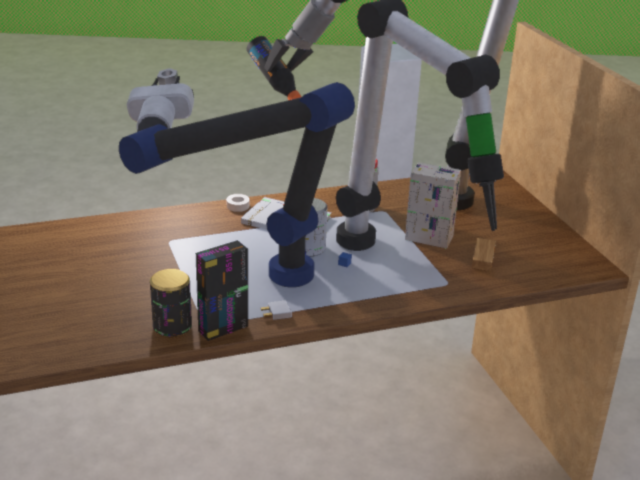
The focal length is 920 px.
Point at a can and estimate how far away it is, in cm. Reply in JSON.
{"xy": [171, 302], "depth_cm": 168.7}
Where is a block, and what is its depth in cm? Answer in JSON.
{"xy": [483, 254], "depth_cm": 199.4}
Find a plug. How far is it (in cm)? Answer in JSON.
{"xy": [277, 310], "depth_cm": 179.5}
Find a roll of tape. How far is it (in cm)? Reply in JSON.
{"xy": [237, 202], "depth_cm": 217.7}
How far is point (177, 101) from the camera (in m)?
1.832
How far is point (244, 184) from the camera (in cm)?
370.3
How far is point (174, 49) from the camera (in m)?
5.165
